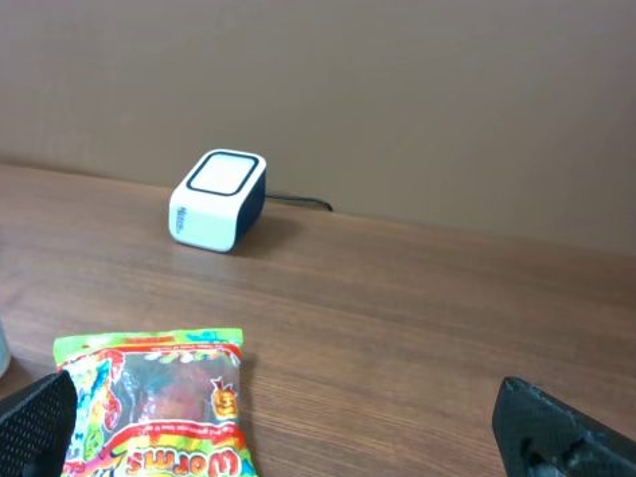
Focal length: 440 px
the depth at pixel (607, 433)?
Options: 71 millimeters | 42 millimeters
71 millimeters
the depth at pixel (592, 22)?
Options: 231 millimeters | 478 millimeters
478 millimeters
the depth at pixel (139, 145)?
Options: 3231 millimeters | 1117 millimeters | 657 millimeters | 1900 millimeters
657 millimeters
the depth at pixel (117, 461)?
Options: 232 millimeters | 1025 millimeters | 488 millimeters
232 millimeters
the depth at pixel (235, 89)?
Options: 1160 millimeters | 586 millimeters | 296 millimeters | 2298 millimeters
586 millimeters
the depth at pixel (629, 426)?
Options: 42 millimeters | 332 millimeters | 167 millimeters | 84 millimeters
332 millimeters
